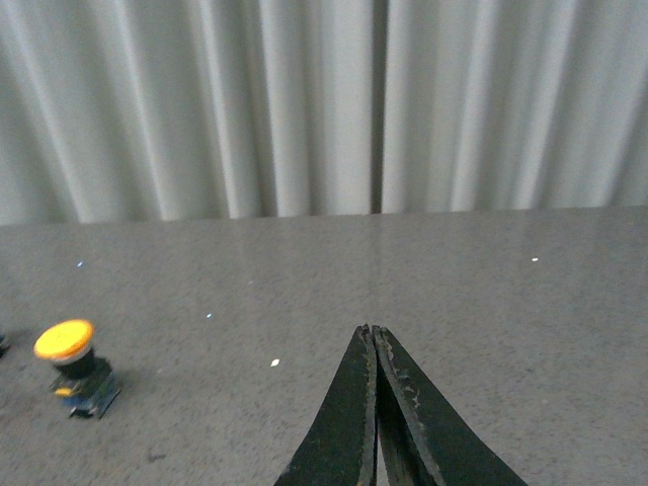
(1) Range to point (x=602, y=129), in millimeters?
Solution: 625 millimeters
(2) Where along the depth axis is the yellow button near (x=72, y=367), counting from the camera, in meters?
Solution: 0.303 meters
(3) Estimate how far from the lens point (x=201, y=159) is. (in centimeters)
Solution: 68.7 centimeters
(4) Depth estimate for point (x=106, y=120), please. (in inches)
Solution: 25.6 inches
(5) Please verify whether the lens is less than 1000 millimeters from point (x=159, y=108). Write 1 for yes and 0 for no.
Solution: 1
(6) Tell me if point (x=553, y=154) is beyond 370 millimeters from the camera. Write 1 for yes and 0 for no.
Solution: 1
